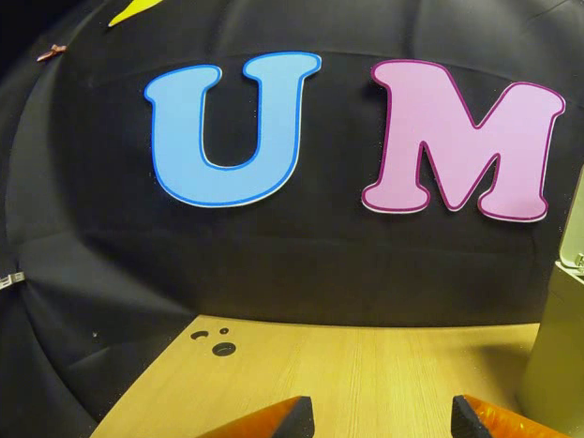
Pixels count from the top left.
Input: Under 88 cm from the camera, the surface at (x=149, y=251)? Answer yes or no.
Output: Yes
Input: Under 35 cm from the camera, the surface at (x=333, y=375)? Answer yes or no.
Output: No
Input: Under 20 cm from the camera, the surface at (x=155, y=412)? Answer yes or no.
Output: No
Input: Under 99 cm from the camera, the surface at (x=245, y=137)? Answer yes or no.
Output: Yes
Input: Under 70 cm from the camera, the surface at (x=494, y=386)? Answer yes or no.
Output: Yes
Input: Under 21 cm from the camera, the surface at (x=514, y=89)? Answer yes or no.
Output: No
